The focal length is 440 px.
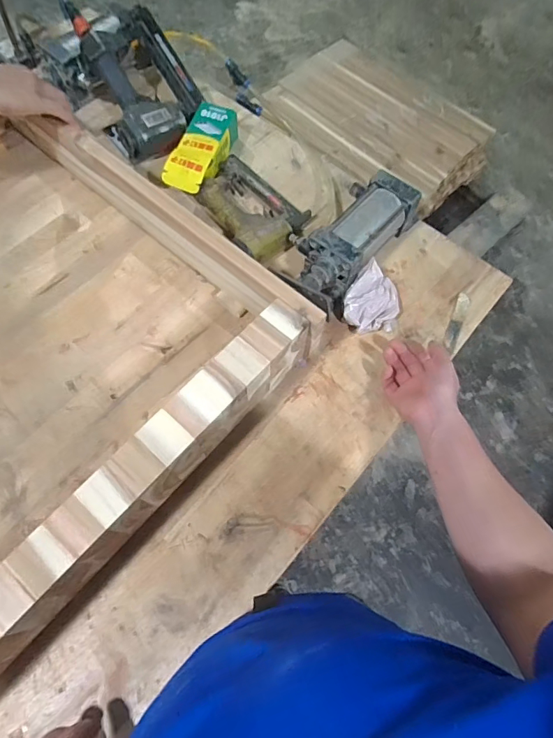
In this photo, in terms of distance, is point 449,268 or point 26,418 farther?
point 449,268

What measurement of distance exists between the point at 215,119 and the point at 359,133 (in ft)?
3.030

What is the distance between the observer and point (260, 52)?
2033 millimetres

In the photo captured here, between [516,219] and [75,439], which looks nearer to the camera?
[75,439]

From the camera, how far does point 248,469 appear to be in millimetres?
552

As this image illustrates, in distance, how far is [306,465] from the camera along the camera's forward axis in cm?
55.2

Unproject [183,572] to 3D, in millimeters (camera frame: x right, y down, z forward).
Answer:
(-106, 232, 504)

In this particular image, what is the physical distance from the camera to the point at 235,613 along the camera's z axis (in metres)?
0.491

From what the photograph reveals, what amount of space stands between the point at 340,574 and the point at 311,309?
98.5 centimetres

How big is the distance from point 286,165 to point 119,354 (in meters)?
0.429

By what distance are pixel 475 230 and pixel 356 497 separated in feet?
3.385

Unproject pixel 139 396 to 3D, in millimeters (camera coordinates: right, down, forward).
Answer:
(-183, 37, 588)

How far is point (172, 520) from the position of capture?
20.79 inches

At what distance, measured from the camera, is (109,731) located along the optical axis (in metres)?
0.443

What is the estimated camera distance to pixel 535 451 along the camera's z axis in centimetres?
142.0

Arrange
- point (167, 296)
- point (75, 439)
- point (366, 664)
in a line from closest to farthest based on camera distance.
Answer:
point (366, 664)
point (75, 439)
point (167, 296)

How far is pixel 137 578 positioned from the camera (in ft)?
1.635

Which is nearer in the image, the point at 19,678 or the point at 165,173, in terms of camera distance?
the point at 19,678

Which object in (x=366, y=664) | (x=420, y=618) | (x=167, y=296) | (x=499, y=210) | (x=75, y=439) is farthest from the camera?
(x=499, y=210)

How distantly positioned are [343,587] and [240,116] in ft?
3.890

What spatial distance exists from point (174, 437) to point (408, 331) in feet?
1.215

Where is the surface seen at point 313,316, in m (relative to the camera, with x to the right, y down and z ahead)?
(0.044, -0.063, 0.523)

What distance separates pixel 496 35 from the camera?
6.796 ft
